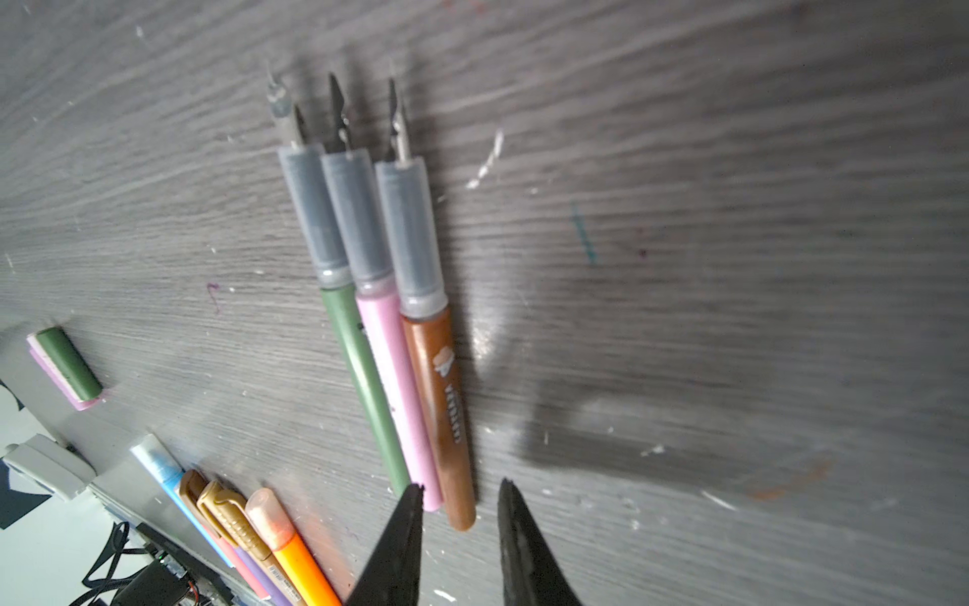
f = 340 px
**Looking down the gripper's axis, how far ahead of the tips is the brown pen at (401, 173)?**
9 millimetres

**What's the left-right separation from the fingertips to the orange pen at (270, 520)?**
Left: 114 millimetres

**State whether the brown pen at (401, 173) appears left or right of the gripper.**
Left

**Along the approach vector, what's the offset from the TCP to the orange pen at (270, 520)?**
67 millimetres

**How big a vertical shift, in the end effector's frame, aims the gripper at the brown pen at (401, 173)?**
Up: 79 millimetres

